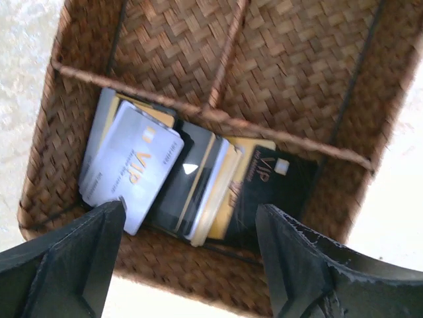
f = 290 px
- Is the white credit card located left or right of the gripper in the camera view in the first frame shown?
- left
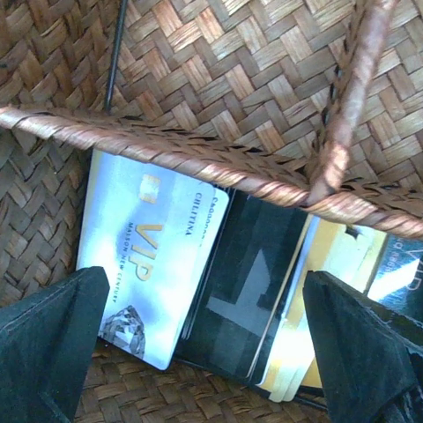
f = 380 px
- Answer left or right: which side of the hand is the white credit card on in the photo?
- left
